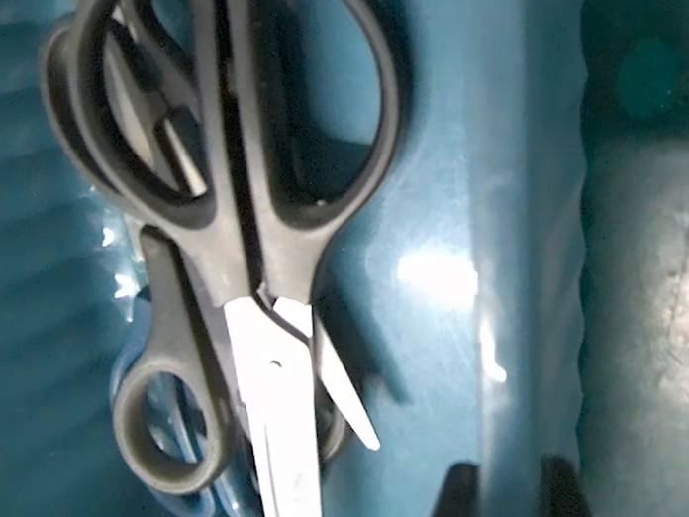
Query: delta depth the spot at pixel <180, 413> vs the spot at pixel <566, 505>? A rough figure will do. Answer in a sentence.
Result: The difference in camera distance, the spot at pixel <180, 413> minus the spot at pixel <566, 505>, is 13 centimeters.
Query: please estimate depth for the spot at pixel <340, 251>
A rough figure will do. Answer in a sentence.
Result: The range from the camera to the spot at pixel <340, 251> is 17 centimeters.
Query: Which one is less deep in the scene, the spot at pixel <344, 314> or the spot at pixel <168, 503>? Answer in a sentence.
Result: Between the spot at pixel <344, 314> and the spot at pixel <168, 503>, the one more in the foreground is the spot at pixel <344, 314>.
